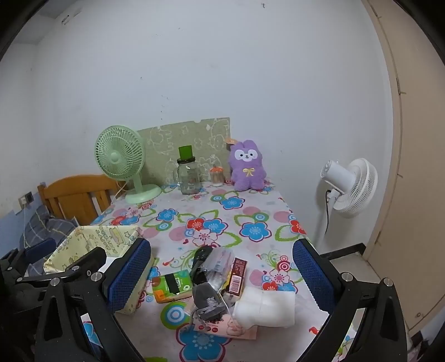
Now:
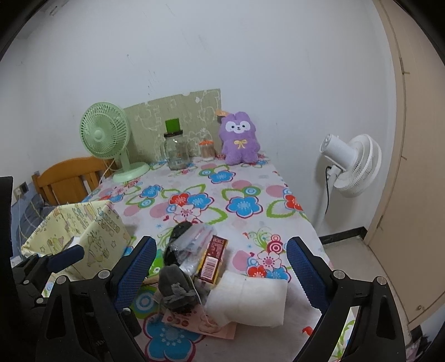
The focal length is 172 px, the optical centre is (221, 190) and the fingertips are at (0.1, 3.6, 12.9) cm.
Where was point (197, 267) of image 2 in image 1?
[223, 284]
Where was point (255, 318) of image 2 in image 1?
[273, 320]
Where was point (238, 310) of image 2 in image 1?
[259, 315]
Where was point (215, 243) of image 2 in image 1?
[238, 264]
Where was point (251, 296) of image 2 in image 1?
[268, 304]
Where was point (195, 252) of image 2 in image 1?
[222, 272]
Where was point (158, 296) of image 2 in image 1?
[192, 309]
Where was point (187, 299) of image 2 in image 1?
[219, 309]
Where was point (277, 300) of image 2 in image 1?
[289, 307]
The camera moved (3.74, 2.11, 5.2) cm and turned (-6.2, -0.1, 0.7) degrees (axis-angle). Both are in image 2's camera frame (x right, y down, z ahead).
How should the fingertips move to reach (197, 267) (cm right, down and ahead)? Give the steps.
In image 1: (223, 284)
Lens distortion: too large to triangulate
Estimated depth ≈ 21.0 cm
Right of the camera ≈ -3.1 cm
Down from the camera ≈ 10.1 cm
From the fingertips = (right, down, depth) - fingertips = (-3.1, 10.1, 21.0) - (0.1, 3.6, 12.9) = (-3.2, 6.5, 8.1) cm
If I closed now, would that point be between the fingertips? no
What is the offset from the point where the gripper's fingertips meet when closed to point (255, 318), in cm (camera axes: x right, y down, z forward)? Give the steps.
In image 1: (273, 320)
Lens distortion: too large to triangulate
Estimated depth ≈ 14.4 cm
Right of the camera ≈ 3.7 cm
Down from the camera ≈ 13.7 cm
From the fingertips = (right, down, depth) - fingertips = (3.7, 13.7, 14.4) - (0.1, 3.6, 12.9) = (3.6, 10.1, 1.5) cm
If I closed now, would that point be between the fingertips? no
